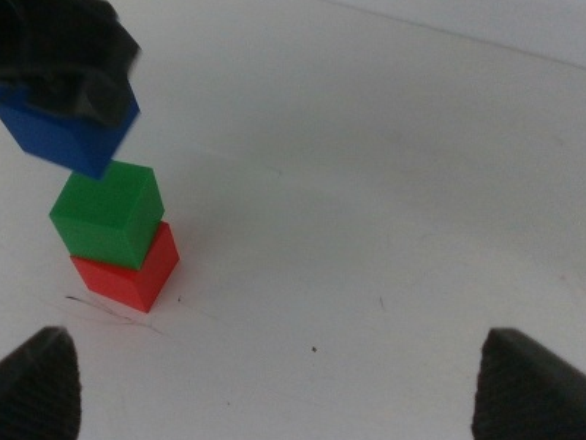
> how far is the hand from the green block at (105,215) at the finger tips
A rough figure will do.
Roughly 30 cm.
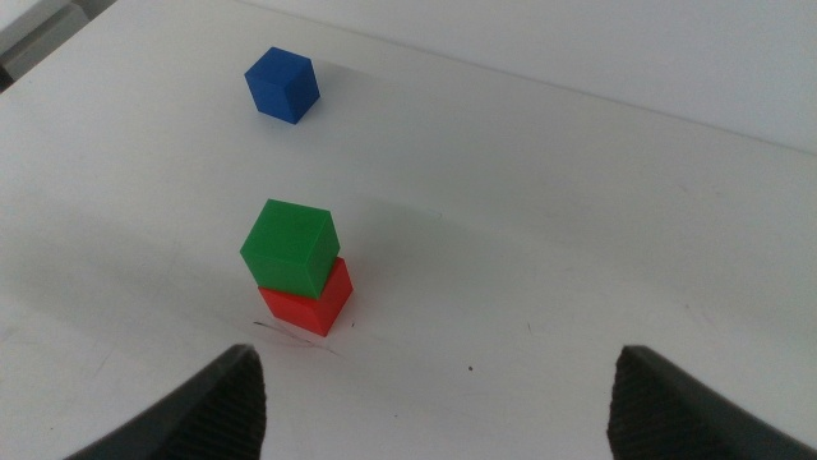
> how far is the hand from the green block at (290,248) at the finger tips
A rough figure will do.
Roughly 30 cm.
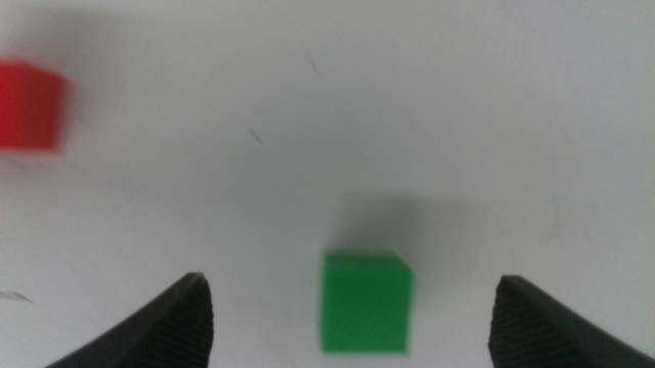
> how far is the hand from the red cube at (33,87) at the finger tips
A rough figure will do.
Roughly 24 cm.
